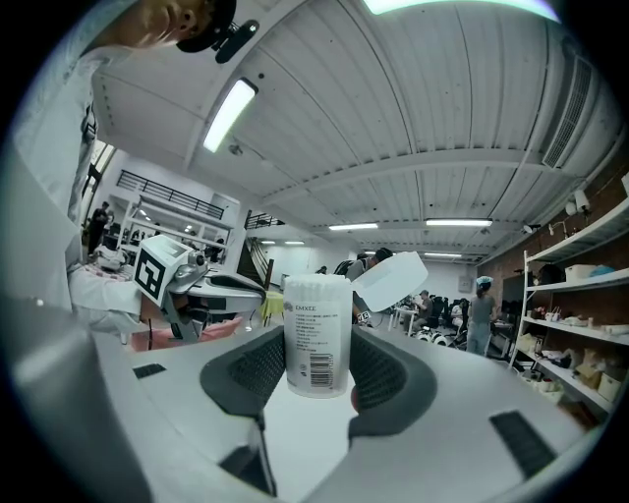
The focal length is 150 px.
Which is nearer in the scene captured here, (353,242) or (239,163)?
(239,163)

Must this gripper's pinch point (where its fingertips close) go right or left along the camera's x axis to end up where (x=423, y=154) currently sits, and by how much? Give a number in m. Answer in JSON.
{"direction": "right", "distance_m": 1.361}

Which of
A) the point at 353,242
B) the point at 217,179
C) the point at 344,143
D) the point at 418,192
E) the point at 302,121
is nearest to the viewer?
the point at 302,121

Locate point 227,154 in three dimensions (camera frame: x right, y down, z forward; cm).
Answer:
(-162.8, -180.3, 217.1)

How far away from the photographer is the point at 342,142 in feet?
5.62

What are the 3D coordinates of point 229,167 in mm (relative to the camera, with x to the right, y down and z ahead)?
(-1813, -1790, 2568)

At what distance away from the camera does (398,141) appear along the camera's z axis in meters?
1.47

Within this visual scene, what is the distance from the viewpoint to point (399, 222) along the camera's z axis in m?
3.55

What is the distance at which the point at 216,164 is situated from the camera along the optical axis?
2466 mm

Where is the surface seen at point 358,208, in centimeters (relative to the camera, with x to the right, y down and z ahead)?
(99.4, -110.4, 347.9)

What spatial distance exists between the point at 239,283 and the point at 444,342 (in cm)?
370.6

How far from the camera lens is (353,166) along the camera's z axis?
2125mm

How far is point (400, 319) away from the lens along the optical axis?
193.35 inches

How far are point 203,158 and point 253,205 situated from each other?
1.63m

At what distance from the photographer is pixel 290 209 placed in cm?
427.7

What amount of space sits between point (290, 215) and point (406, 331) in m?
4.87

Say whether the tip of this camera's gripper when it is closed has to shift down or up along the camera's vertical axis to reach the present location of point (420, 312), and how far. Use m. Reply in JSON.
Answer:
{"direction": "down", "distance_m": 1.463}

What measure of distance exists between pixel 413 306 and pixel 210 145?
5.25 meters

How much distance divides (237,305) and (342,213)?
13.135 feet

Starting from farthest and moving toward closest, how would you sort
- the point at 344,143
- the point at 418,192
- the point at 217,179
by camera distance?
the point at 217,179, the point at 418,192, the point at 344,143

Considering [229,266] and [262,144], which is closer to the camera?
[262,144]

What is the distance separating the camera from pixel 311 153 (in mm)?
2023

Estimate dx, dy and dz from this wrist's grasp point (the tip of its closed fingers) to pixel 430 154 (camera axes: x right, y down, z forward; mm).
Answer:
(1438, -1308, 1297)

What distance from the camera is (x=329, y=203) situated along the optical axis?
3.54 meters

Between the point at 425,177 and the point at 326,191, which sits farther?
the point at 326,191

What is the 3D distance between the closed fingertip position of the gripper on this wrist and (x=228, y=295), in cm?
13.9

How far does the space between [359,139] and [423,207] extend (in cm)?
208.4
